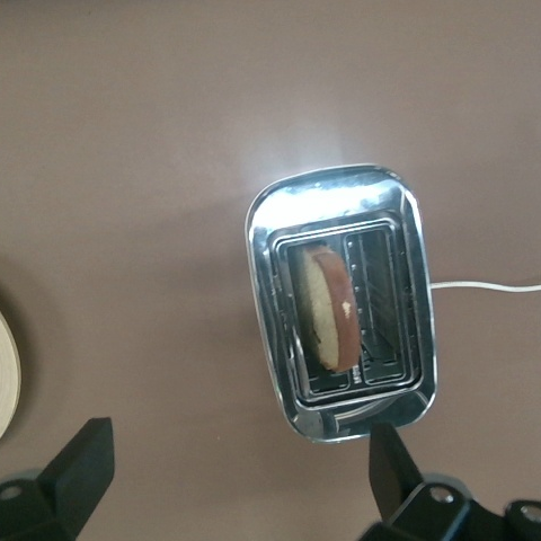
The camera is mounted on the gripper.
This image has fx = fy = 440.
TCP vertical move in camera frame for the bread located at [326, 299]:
up
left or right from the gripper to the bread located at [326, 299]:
right
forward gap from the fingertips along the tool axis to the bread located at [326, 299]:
19.1 centimeters
